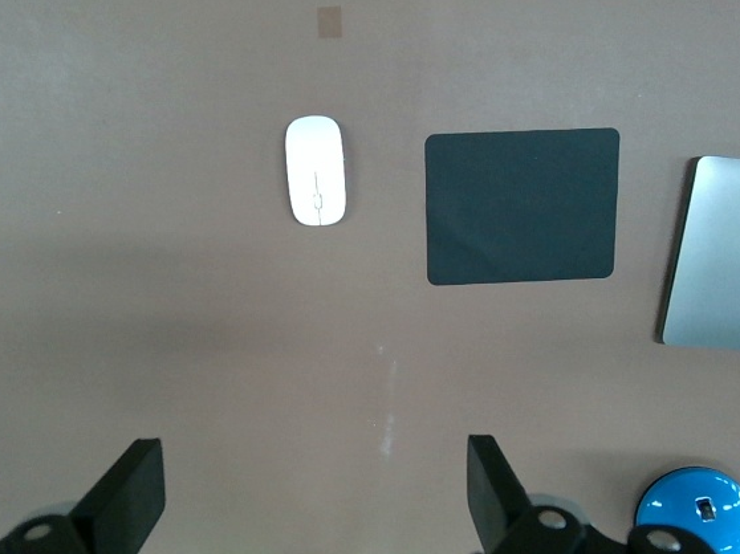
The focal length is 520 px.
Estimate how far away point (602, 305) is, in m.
0.572
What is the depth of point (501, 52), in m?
0.525
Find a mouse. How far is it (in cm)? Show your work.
Pixel: (312, 139)
Endpoints: (312, 115), (319, 225)
Size in pixels = sqrt((319 - 312)^2 + (225 - 115)^2) = 110 px
Physical size ≈ 11.4 cm
Depth = focal length * physical size / size in pixels = 520 * 11.4 / 110 = 53.9 cm
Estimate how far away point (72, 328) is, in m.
0.568
